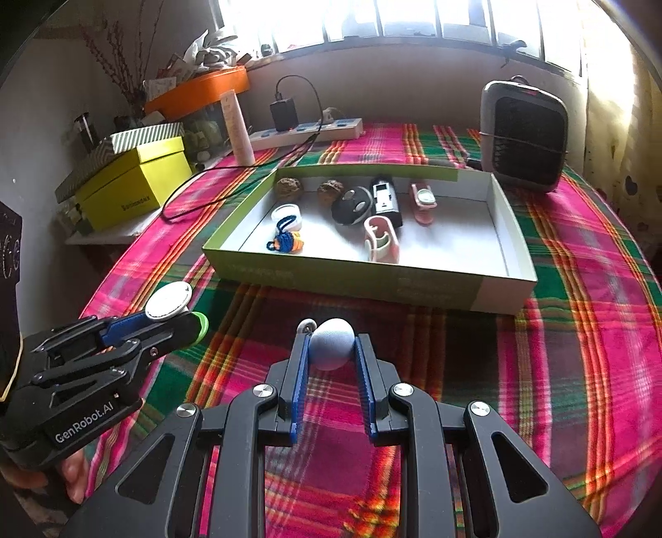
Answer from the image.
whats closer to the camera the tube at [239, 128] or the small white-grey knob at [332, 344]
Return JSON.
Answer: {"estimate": "small white-grey knob"}
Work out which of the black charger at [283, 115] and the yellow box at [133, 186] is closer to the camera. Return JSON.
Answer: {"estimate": "yellow box"}
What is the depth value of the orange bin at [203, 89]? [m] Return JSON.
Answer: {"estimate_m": 0.399}
